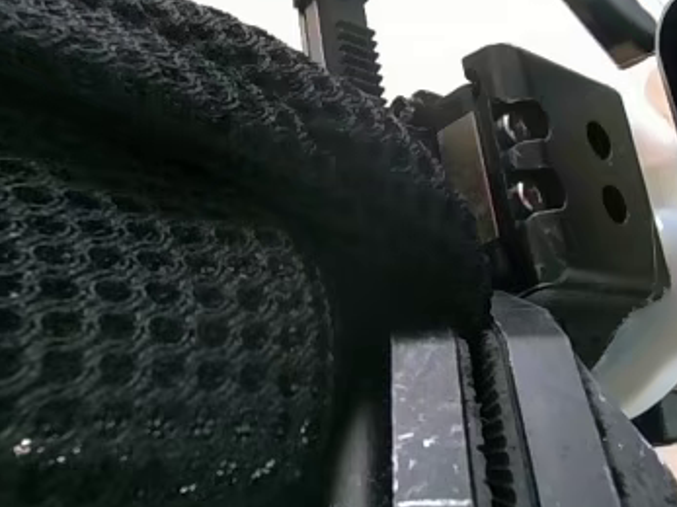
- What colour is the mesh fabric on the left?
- Black
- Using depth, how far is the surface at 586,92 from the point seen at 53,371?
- 10.0 cm
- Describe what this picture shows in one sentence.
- A close-up of black mesh fabric next to dark mechanical parts, including a bracket with holes and a scuffed grey piece, against a bright background.
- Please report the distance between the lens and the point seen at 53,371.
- 6.2 cm
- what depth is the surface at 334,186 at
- 7.6 cm
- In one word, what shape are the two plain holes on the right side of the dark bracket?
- Oval
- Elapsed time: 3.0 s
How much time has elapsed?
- 3.0 s
